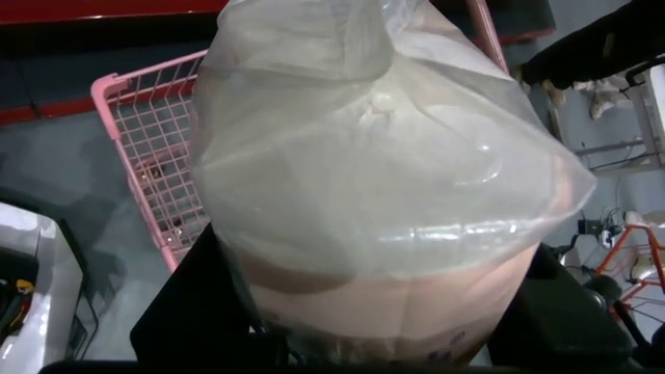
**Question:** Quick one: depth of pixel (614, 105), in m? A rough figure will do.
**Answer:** 2.24 m

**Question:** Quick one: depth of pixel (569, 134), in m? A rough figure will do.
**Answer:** 2.14 m

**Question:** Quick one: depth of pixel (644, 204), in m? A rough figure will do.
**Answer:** 2.33 m

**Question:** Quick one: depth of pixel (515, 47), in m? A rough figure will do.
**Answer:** 1.94 m

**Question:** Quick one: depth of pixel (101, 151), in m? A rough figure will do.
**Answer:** 0.99 m

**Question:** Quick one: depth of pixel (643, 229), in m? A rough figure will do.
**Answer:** 2.12 m

